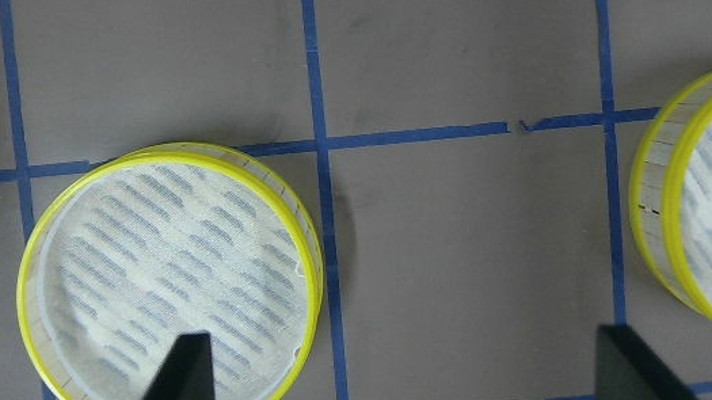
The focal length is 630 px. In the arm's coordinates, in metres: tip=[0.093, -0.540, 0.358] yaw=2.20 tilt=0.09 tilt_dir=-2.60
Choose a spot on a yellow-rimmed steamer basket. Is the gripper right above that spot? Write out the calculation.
Yellow-rimmed steamer basket: at (182, 237)
Spot straight below the gripper: (366, 183)
Gap right in the image ≈ -0.147 m
Gap up in the image ≈ -0.037 m
Image right, in the arm's axes = (cos(yaw), sin(yaw)) = (cos(2.20), sin(2.20)) = (-0.589, 0.808)
Image up, in the arm's axes = (-sin(yaw), cos(yaw)) = (-0.808, -0.589)
Move = gap right × image right + gap up × image up = -0.147 × (-0.589, 0.808) + (-0.037) × (-0.808, -0.589) = (0.116, -0.097) m
New position = tip + move = (0.093, -0.540) + (0.116, -0.097) = (0.209, -0.637) m
Length of the move = √(0.116² + (-0.097)²) = 0.151 m
Lined up (within 0.02 m)? 0.151 ≥ 0.02, so no
